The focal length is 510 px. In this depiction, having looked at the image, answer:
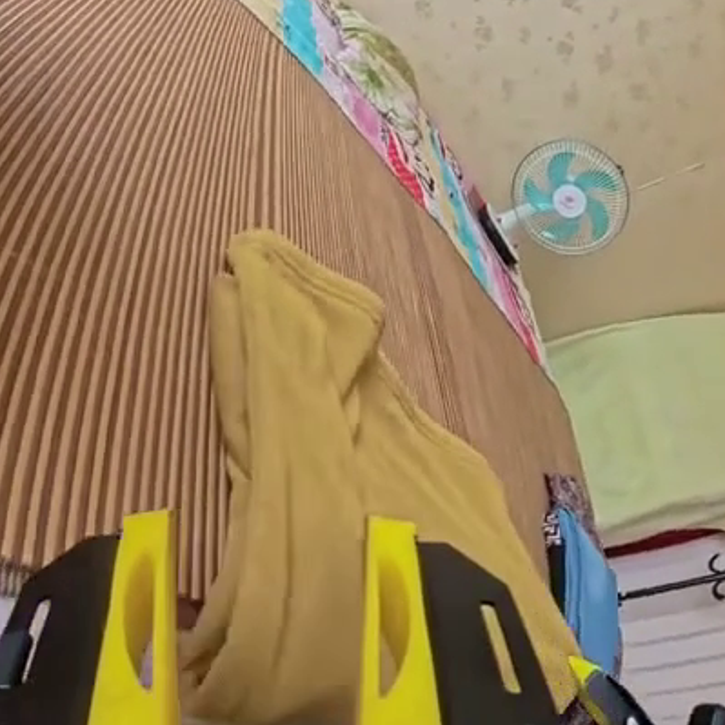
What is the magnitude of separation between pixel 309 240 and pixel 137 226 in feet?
0.846

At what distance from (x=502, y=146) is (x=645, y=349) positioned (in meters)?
1.365

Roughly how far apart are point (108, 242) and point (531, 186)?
5.966ft

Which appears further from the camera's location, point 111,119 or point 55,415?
point 111,119

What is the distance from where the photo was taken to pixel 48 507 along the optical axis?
0.720ft

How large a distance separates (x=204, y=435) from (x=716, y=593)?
10.059 ft

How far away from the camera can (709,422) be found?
2.374 meters

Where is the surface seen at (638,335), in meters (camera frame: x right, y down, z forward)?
(1.502, -0.228, 2.687)

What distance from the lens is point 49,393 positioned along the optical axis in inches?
9.95

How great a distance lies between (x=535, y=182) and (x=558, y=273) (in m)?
0.738

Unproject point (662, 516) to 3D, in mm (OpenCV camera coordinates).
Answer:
(1542, 663, 2318)

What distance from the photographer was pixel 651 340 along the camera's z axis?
2.651 metres

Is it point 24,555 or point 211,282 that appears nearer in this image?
point 24,555

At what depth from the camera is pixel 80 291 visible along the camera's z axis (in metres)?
0.305

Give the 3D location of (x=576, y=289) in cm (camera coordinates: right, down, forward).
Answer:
(108.3, -41.2, 258.4)

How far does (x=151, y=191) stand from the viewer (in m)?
0.417

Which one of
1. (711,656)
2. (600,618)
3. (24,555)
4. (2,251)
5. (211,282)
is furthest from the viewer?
(711,656)

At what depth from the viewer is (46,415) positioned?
245 millimetres

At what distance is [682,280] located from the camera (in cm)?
250.8

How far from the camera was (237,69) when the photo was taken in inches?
27.95

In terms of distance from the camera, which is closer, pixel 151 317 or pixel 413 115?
pixel 151 317

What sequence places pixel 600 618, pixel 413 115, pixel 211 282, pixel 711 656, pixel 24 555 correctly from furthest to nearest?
pixel 711 656 > pixel 413 115 > pixel 600 618 > pixel 211 282 > pixel 24 555

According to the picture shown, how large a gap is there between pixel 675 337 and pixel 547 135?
1344 mm
